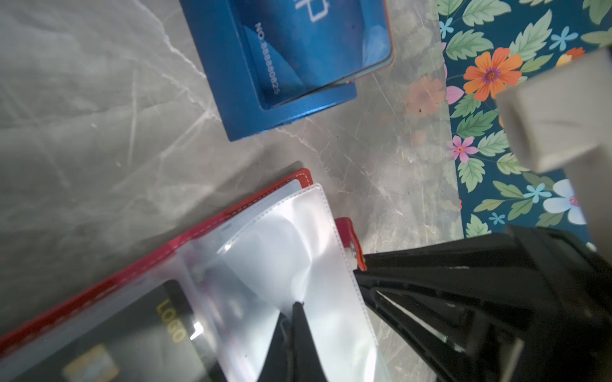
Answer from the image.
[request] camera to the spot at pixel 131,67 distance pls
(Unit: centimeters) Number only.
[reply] 7.5
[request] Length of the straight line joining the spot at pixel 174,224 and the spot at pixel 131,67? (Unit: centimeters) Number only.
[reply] 5.5
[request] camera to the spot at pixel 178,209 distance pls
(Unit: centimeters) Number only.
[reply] 8.4
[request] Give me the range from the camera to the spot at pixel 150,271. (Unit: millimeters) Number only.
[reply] 78
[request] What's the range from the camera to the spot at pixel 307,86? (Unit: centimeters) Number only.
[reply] 9.0
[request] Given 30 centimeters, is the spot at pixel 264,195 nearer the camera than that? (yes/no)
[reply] Yes
